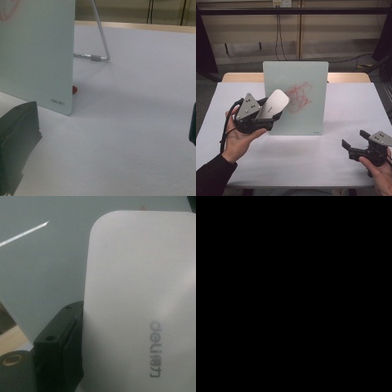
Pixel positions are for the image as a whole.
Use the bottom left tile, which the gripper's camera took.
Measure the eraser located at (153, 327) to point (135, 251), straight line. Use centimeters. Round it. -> 3 cm
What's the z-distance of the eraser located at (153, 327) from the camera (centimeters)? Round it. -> 8 cm
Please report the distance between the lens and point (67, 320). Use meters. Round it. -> 0.08 m
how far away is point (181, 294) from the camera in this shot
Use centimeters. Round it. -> 9 cm
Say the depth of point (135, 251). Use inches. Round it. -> 4 in
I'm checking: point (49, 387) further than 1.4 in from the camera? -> yes
